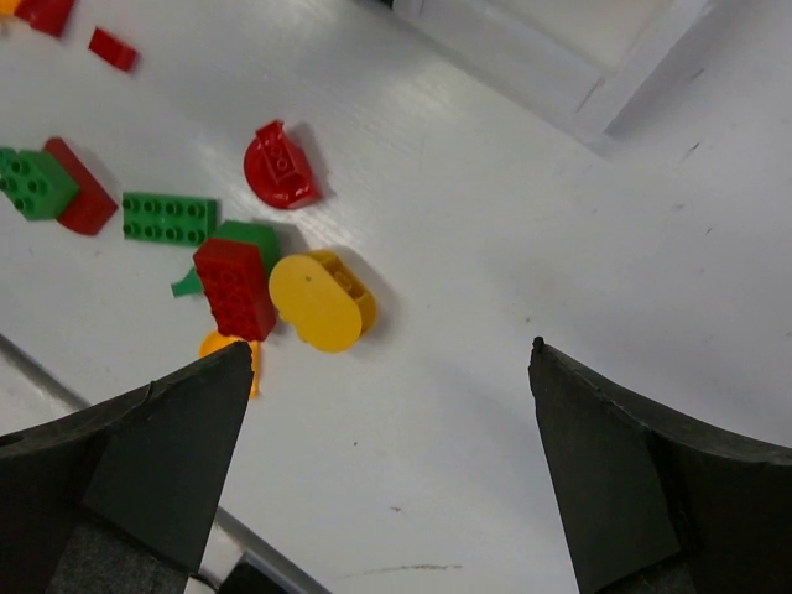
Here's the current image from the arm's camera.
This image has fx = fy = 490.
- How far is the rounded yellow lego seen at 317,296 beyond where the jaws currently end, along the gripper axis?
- 9 centimeters.
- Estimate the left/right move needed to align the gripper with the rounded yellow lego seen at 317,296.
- 5 centimeters to the left.
